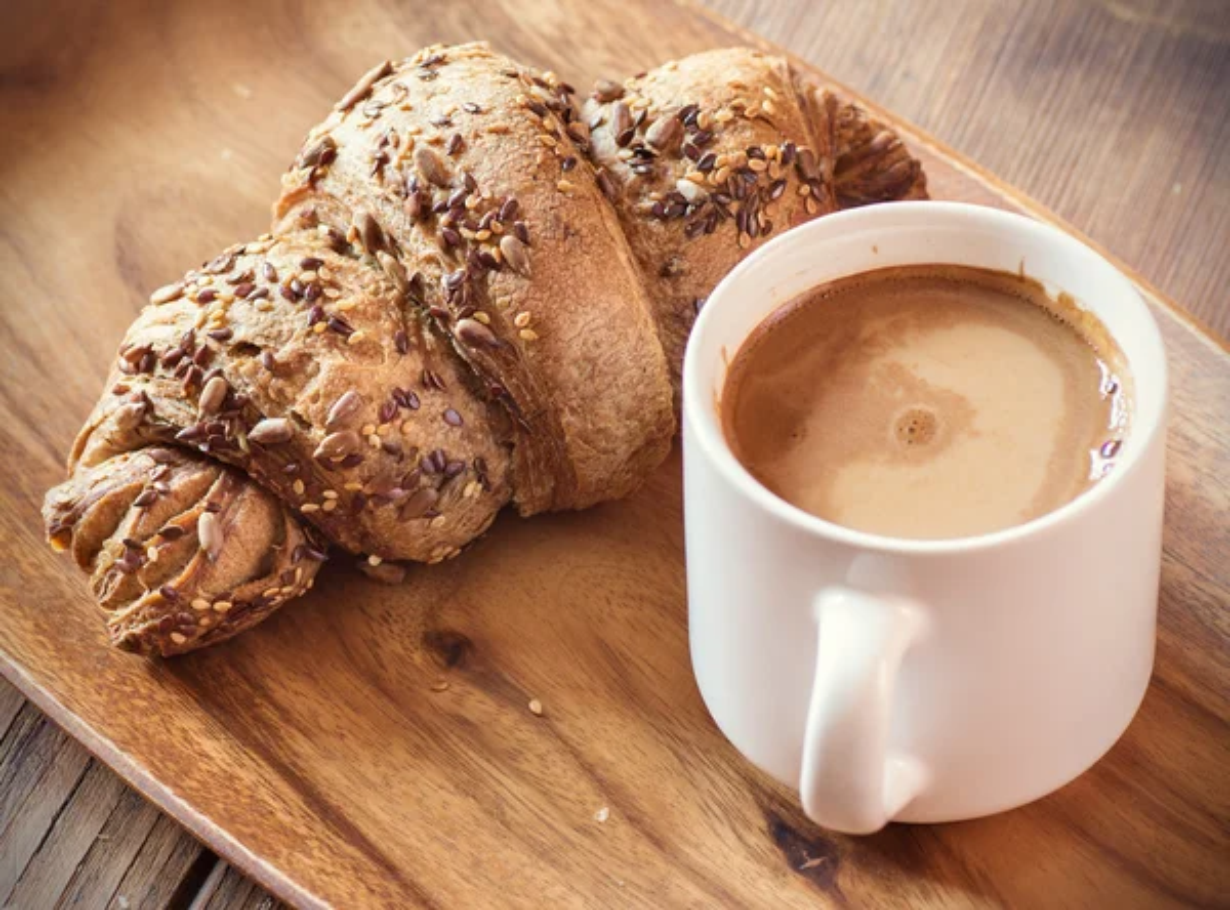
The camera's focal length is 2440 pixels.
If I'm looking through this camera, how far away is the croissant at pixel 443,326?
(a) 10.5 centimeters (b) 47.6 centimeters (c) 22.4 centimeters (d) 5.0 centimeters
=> b
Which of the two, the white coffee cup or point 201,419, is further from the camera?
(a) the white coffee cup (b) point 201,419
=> b
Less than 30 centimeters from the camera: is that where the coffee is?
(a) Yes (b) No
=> b
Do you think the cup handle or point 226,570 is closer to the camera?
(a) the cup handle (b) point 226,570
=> a
